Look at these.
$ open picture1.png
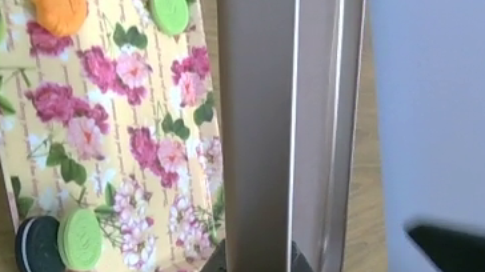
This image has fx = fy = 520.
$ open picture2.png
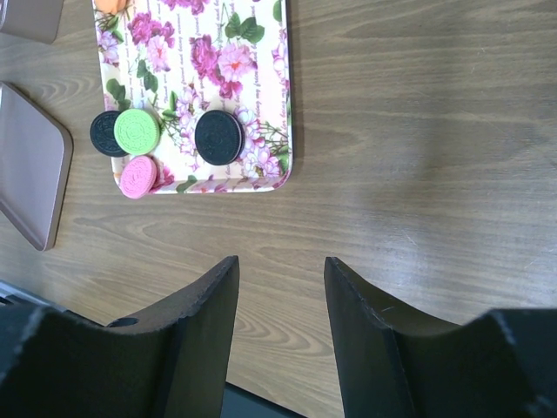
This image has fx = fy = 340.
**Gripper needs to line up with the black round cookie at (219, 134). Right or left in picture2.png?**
Left.

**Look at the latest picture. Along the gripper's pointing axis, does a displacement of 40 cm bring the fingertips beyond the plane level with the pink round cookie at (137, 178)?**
Yes.

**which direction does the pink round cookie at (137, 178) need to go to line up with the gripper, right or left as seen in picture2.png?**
Right.

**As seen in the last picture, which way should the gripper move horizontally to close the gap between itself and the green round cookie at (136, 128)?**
Left.

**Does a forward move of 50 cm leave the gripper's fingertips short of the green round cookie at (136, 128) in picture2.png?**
No.

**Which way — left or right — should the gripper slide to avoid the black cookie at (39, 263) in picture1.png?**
Right.

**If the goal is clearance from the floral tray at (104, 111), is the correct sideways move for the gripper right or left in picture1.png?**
Right.

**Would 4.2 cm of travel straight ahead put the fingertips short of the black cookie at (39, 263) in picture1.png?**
Yes.

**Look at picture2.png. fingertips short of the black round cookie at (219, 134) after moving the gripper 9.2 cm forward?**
Yes.

